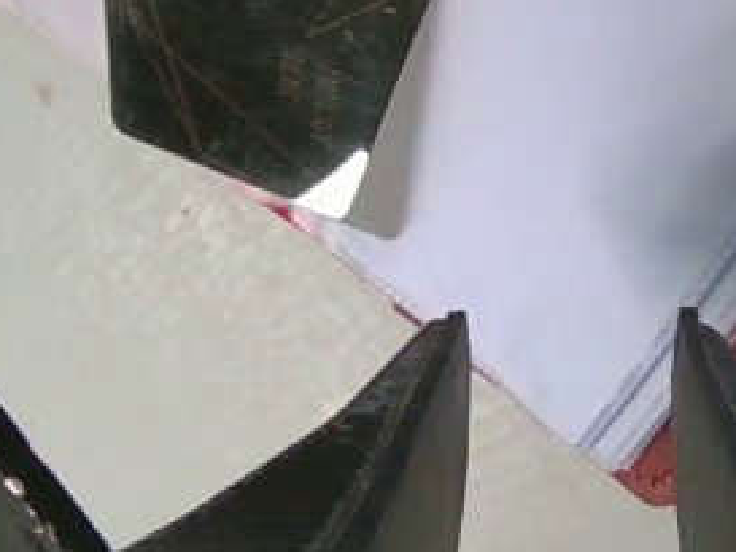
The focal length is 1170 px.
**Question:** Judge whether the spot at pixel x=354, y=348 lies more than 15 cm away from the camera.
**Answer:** yes

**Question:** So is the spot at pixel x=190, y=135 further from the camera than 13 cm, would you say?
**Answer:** yes

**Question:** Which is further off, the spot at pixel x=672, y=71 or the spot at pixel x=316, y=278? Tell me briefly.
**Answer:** The spot at pixel x=316, y=278.

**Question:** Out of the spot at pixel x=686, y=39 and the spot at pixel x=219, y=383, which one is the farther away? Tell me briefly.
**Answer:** It would be the spot at pixel x=219, y=383.

